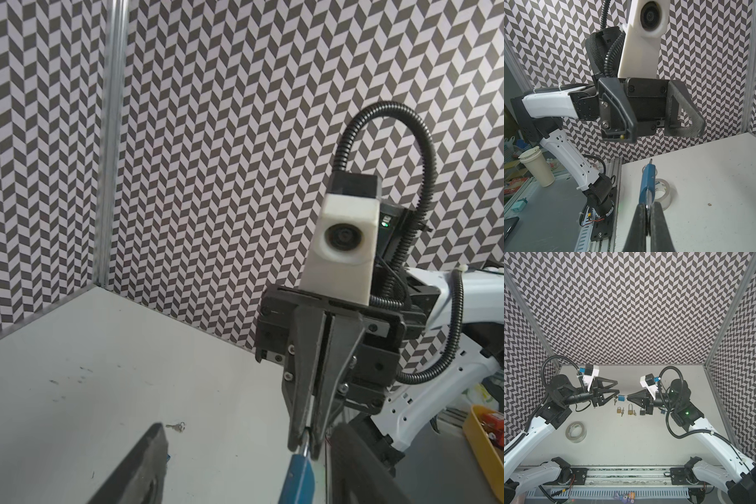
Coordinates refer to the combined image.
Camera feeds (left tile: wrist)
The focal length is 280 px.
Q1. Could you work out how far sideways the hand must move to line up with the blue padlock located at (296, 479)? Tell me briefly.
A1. Probably 2.3 cm to the right.

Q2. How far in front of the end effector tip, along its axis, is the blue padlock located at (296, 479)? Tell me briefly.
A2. Around 1.2 cm to go.

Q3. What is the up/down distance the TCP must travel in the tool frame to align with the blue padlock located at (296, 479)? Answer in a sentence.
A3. It's 4.3 cm down.

